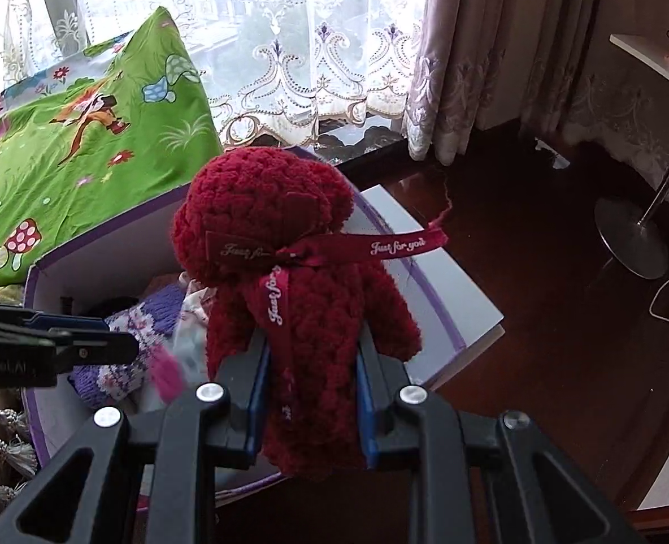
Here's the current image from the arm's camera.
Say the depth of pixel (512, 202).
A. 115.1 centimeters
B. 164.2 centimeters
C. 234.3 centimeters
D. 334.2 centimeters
A
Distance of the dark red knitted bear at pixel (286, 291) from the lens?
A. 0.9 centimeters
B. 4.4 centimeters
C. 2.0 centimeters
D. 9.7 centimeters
D
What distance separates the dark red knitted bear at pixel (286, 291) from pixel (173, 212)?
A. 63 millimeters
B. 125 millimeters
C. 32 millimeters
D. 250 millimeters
D
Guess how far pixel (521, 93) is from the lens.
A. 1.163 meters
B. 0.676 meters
A
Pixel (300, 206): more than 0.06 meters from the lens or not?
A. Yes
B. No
A
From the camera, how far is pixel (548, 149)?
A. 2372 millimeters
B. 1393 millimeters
B
